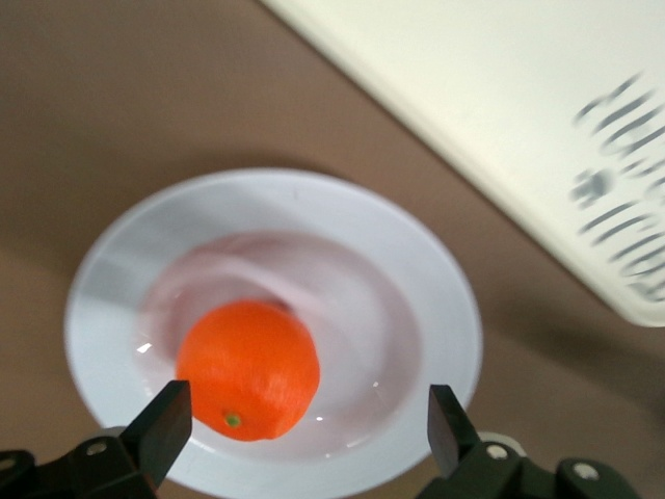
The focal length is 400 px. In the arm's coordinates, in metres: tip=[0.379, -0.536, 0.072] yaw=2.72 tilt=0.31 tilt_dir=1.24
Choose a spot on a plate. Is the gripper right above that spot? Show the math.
Plate: pixel (436, 301)
Going straight down, the gripper lands at: (313, 315)
Gap right in the picture ≈ 0.066 m
Gap up in the picture ≈ 0.015 m
Picture right, in the arm's axes = (cos(yaw), sin(yaw)) = (cos(2.72), sin(2.72)) = (-0.912, 0.409)
Picture up, in the arm's axes = (-sin(yaw), cos(yaw)) = (-0.409, -0.912)
Move = gap right × picture right + gap up × picture up = 0.066 × (-0.912, 0.409) + 0.015 × (-0.409, -0.912) = (-0.066, 0.013) m
New position = tip + move = (0.379, -0.536) + (-0.066, 0.013) = (0.313, -0.523) m
Length of the move = √((-0.066)² + 0.013²) = 0.067 m
Lined up (within 0.02 m)? 0.067 ≥ 0.02, so no
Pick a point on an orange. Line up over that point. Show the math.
Orange: pixel (247, 368)
Going straight down, the gripper lands at: (313, 315)
Gap right in the picture ≈ -0.029 m
Gap up in the picture ≈ 0.003 m
Picture right, in the arm's axes = (cos(yaw), sin(yaw)) = (cos(2.72), sin(2.72)) = (-0.912, 0.409)
Picture up, in the arm's axes = (-sin(yaw), cos(yaw)) = (-0.409, -0.912)
Move = gap right × picture right + gap up × picture up = -0.029 × (-0.912, 0.409) + 0.003 × (-0.409, -0.912) = (0.025, -0.015) m
New position = tip + move = (0.379, -0.536) + (0.025, -0.015) = (0.404, -0.551) m
Length of the move = √(0.025² + (-0.015)²) = 0.029 m
Lined up before moving (within 0.02 m)? 0.029 ≥ 0.02, so no
